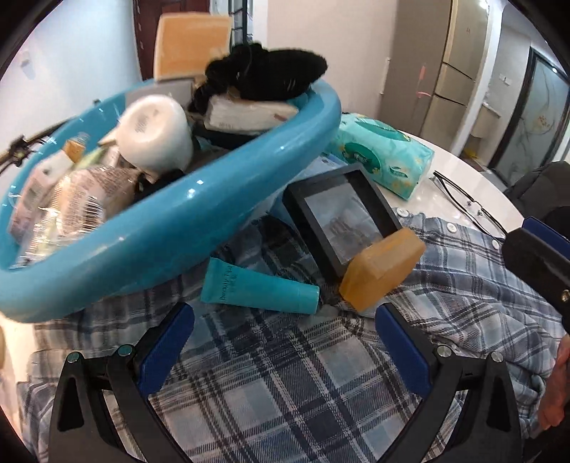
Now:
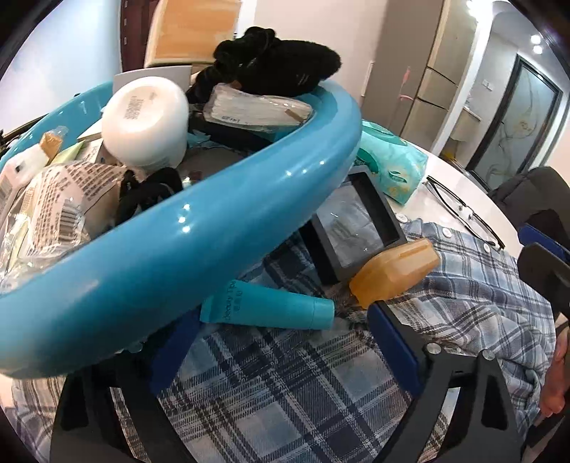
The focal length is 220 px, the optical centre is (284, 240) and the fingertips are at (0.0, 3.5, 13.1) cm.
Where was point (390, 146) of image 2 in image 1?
[391, 142]
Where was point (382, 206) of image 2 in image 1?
[379, 201]
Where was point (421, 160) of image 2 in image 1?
[425, 155]
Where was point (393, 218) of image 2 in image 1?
[390, 213]
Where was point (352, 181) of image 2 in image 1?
[349, 179]
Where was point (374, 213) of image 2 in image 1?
[371, 208]
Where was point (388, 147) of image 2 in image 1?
[389, 143]
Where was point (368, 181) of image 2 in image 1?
[363, 178]
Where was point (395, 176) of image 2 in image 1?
[396, 172]
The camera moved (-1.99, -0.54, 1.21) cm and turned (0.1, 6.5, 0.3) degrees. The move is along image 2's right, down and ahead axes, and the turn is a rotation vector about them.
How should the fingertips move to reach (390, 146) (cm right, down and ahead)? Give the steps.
Match in image 1: (391, 142)
Lens distortion: large, but it has little effect on this depth
Corrected for the turn = (391, 142) rotated by (-0.1, -6.5, -0.3) degrees = (361, 147)
Shift in x = 361 − 390 = -29 px
Pixels from centre = 361 − 284 = 77 px
Depth = (focal length × move right − pixels from centre × move ahead) ÷ shift = (220 × (-1.99) − 77 × 1.21) ÷ (-29) = (-437.8 − 93.17) ÷ (-29) = -530.97 ÷ (-29) = 18.3 cm
Right of the camera ≈ 10.4 cm
Down from the camera ≈ -9.3 cm
Offset = (right, down, depth) − fingertips = (10.4, -9.3, 18.3) − (0.0, 3.5, 13.1) = (10.4, -12.8, 5.2) cm
Between the fingers? no
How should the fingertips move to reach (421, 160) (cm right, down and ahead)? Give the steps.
Match in image 1: (425, 155)
Lens distortion: large, but it has little effect on this depth
Corrected for the turn = (425, 155) rotated by (-0.1, -6.5, -0.3) degrees = (392, 160)
Shift in x = 392 − 421 = -29 px
Pixels from centre = 392 − 284 = 108 px
Depth = (focal length × move right − pixels from centre × move ahead) ÷ shift = (220 × (-1.99) − 108 × 1.21) ÷ (-29) = (-437.8 − 130.68) ÷ (-29) = -568.48 ÷ (-29) = 19.6 cm
Right of the camera ≈ 15.1 cm
Down from the camera ≈ -8.9 cm
Offset = (right, down, depth) − fingertips = (15.1, -8.9, 19.6) − (0.0, 3.5, 13.1) = (15.1, -12.4, 6.5) cm
Between the fingers? no
